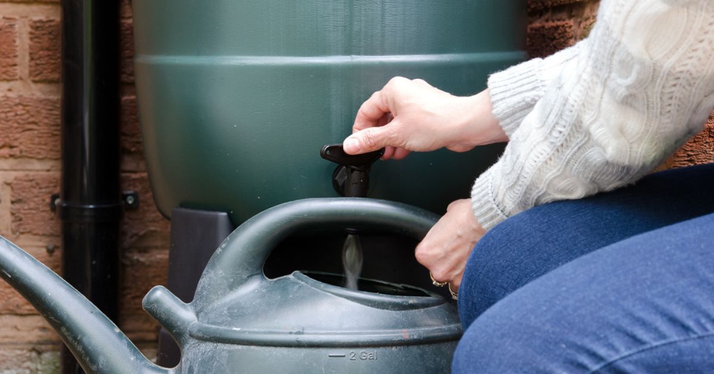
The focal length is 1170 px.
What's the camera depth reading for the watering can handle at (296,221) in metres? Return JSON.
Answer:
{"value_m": 1.21}
